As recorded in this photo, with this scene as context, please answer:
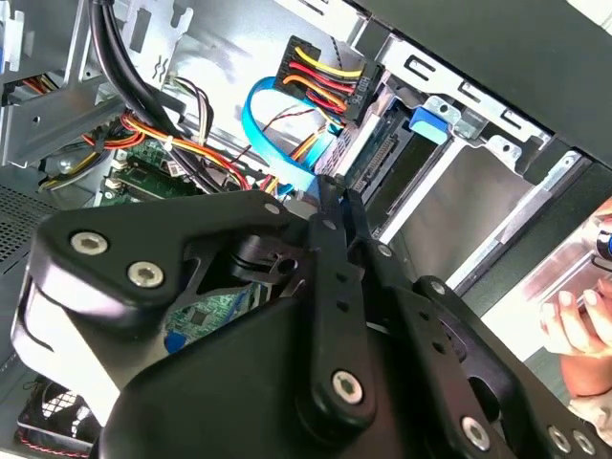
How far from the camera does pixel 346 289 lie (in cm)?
9.0

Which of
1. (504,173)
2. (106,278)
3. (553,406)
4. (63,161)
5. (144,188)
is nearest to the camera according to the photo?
(106,278)

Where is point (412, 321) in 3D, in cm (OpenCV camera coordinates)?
(2.6, 2.2, 9.0)

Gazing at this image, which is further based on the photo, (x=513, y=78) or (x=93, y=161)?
(x=93, y=161)

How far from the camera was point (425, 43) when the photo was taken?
13.6 cm

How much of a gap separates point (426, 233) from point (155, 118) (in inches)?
8.08

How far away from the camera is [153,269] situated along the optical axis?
0.072 m

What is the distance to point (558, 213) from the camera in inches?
6.63

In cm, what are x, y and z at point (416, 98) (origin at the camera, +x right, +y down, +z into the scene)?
(4.9, -5.7, 16.6)

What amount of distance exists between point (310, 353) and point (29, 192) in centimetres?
34.9

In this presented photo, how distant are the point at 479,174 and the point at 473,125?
3.66 inches

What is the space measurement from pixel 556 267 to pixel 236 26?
1.272 ft

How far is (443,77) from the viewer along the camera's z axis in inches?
5.74

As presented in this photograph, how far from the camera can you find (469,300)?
0.642ft

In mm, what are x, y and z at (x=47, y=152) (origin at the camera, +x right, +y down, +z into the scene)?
(-142, -41, 207)

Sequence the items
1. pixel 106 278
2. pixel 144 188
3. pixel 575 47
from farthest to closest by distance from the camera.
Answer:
1. pixel 144 188
2. pixel 575 47
3. pixel 106 278

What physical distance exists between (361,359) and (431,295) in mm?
49

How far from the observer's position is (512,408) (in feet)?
0.290

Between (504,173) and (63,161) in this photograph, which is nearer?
(504,173)

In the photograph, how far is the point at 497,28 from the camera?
0.133m

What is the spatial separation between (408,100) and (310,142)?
0.104 m

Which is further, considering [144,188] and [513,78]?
[144,188]

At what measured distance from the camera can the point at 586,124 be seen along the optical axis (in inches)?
5.85
